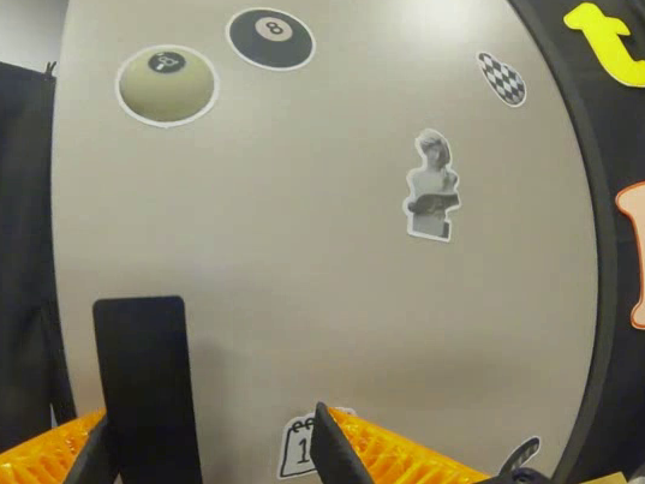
camera-to-shoe cabinet door at (334, 293) distance ... 174 millimeters
camera-to-surface at (449, 267) distance ... 201 millimeters
camera-to-surface at (443, 120) distance ... 213 millimeters
